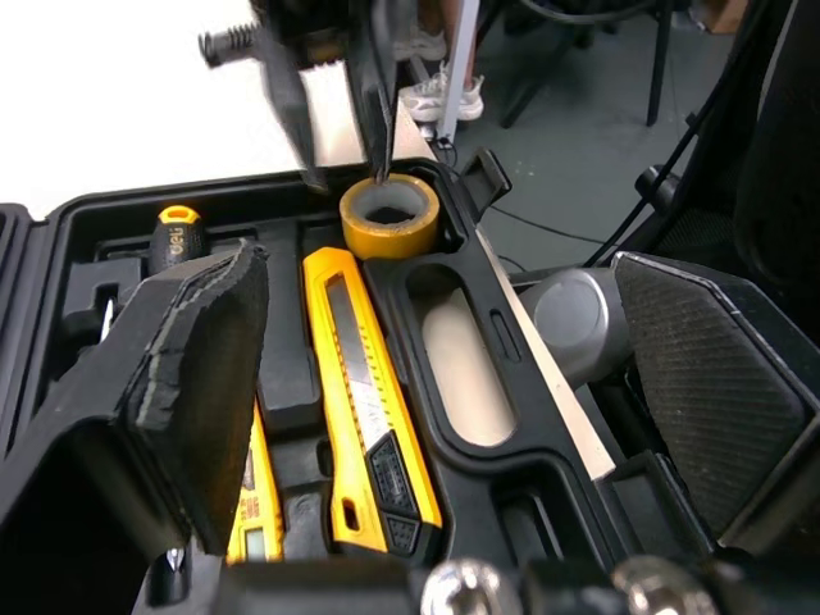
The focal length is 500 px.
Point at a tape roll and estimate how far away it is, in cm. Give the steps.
Position in the image: (391, 217)
Endpoints: (343, 218), (437, 215)
Apparent size = √((437 - 343)² + (218 - 215)²) = 94 px
Real size ≈ 4.6 cm
Depth = focal length · real size / apparent size = 500 · 4.6 / 94 = 24.5 cm
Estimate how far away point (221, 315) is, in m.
0.07
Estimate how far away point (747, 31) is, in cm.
38.5
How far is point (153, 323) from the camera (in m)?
0.06
